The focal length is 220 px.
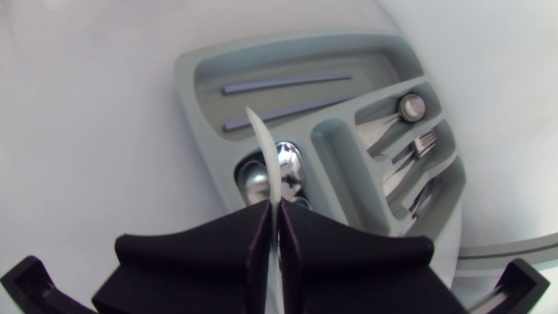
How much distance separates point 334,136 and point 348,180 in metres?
0.043

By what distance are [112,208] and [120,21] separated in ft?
0.615

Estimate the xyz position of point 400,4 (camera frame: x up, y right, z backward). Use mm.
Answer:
(373, 303, -395)

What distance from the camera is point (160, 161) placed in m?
0.157

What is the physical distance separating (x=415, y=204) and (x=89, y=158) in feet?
1.208

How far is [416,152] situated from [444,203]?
0.310 ft

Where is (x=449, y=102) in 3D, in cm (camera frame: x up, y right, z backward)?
(13.1, 43.2, -43.2)

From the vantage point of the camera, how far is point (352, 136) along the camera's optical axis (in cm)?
18.6

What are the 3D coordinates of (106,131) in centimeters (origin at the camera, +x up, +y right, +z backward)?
(1.8, -13.8, -14.0)

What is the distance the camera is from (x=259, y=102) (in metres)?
0.206

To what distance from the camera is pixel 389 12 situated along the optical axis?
43.1 cm

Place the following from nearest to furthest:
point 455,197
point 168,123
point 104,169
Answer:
point 104,169
point 168,123
point 455,197

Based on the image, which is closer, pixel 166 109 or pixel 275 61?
pixel 166 109

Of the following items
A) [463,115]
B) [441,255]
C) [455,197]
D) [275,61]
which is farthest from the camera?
[463,115]

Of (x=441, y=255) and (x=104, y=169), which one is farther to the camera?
(x=441, y=255)

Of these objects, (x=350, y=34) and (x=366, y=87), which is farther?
(x=366, y=87)

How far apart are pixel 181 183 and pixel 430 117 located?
34.2 centimetres

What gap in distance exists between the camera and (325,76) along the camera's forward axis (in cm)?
25.1

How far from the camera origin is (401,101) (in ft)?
0.986

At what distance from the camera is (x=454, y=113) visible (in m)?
0.433

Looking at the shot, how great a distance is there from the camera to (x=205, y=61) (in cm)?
15.7

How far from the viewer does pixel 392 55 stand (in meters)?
0.320

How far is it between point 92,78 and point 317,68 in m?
0.244
